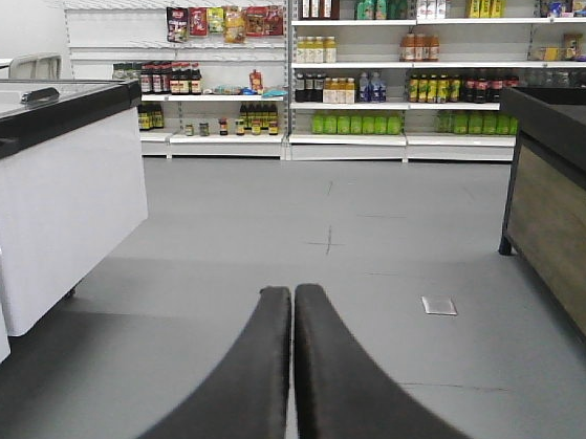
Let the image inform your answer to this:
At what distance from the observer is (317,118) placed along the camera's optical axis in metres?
4.006

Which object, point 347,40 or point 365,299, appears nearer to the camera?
point 365,299

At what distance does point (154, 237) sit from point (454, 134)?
2.499 meters

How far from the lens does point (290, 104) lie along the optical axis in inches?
154.11

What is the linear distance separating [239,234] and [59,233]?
4.272ft

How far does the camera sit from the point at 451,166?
12.384 feet

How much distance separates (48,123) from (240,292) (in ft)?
3.395

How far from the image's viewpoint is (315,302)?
109 mm

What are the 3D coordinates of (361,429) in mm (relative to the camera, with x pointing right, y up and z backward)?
(9, -26, -67)

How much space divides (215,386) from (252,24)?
421.3 centimetres

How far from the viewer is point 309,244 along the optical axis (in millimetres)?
2504

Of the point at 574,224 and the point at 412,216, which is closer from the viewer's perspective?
the point at 574,224

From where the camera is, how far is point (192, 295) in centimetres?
205.7

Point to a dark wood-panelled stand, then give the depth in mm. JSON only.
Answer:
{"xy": [572, 221], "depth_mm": 1675}

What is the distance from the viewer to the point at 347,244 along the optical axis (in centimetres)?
250.2

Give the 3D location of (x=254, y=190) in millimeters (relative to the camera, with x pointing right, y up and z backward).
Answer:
(-249, 187, -3292)

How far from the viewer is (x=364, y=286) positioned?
6.960 feet

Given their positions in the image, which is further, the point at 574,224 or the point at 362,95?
the point at 362,95
